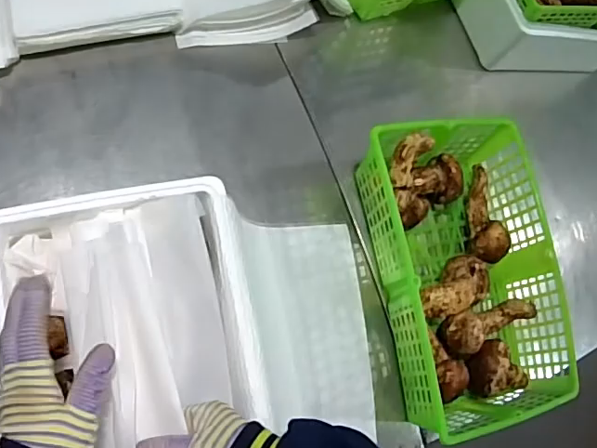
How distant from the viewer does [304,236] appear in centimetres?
66.5

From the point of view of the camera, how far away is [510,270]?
700 mm

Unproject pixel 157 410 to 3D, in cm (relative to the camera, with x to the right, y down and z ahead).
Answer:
(-11.0, 15.0, 43.1)

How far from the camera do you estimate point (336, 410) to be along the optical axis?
2.018ft

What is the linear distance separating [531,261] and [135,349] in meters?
0.49

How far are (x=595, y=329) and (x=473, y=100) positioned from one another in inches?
14.94

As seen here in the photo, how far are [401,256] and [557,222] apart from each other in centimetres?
34.5

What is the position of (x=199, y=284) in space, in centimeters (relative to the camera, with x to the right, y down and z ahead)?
(-8.8, 5.4, 49.9)

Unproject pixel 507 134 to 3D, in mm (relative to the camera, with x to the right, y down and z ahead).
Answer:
(274, -117, 697)

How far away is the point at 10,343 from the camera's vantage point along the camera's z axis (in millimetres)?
350

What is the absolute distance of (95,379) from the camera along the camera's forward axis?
0.37m

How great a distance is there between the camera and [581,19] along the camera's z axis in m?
0.72

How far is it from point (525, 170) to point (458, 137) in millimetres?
94

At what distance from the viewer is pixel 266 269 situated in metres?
0.63

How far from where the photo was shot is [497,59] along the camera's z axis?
809 millimetres

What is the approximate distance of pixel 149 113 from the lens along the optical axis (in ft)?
2.10

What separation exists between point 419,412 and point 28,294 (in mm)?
441
